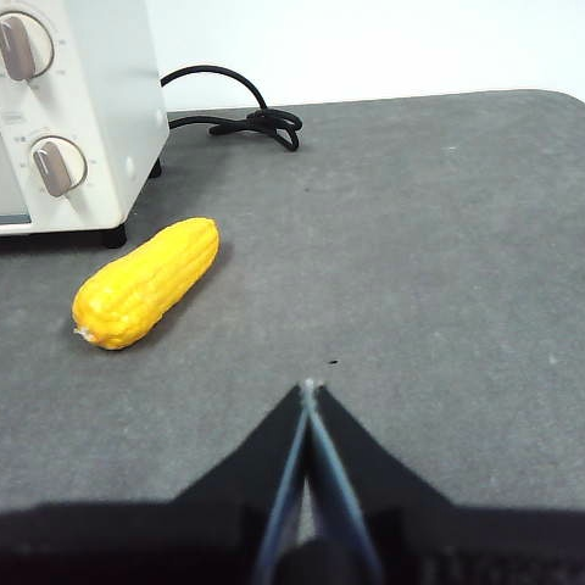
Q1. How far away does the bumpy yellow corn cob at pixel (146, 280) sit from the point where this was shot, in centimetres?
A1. 32.8

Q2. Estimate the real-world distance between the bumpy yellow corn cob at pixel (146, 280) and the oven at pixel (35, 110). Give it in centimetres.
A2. 13.5

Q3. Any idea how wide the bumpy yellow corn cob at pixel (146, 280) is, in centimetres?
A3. 4.2

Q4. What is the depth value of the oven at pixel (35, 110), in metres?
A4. 0.350

